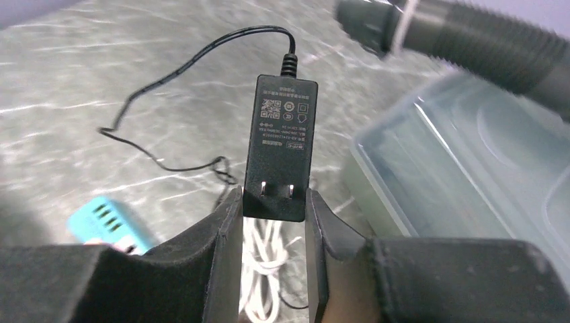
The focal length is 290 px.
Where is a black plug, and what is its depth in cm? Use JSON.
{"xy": [277, 171], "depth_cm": 14.8}
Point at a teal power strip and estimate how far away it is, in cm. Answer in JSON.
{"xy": [99, 221], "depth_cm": 34.1}
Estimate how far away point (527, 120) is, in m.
0.232
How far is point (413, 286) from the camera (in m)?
0.033
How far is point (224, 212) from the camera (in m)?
0.110
